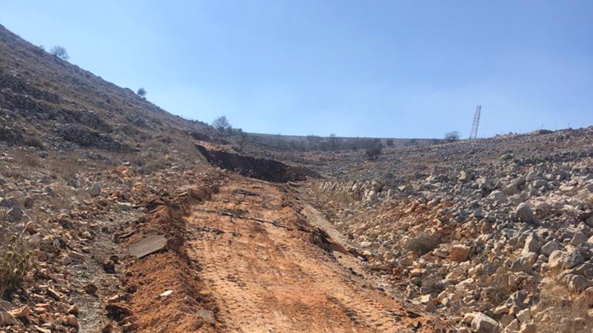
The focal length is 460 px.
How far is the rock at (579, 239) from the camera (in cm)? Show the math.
Opposite edges: (582, 231), (574, 245)
Real size ≈ 26.5 cm
Size in pixels = √((582 − 574)² + (245 − 231)²) = 16 px
Distance = focal length × real size ÷ size in pixels = 460 × 26.5 ÷ 16 = 761.9 cm
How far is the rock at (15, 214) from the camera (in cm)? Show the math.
Opposite edges: (5, 214), (23, 213)
Real size ≈ 29.2 cm
Size in pixels = √((23 − 5)² + (214 − 213)²) = 18 px
Distance = focal length × real size ÷ size in pixels = 460 × 29.2 ÷ 18 = 746.2 cm
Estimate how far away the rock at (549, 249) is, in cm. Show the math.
Opposite edges: (541, 253), (558, 242)
Real size ≈ 33.4 cm
Size in pixels = √((558 − 541)² + (253 − 242)²) = 20 px
Distance = focal length × real size ÷ size in pixels = 460 × 33.4 ÷ 20 = 768.2 cm
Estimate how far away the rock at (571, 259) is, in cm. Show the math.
Opposite edges: (562, 260), (585, 260)
Real size ≈ 33.9 cm
Size in pixels = 585 − 562 = 23 px
Distance = focal length × real size ÷ size in pixels = 460 × 33.9 ÷ 23 = 678.0 cm
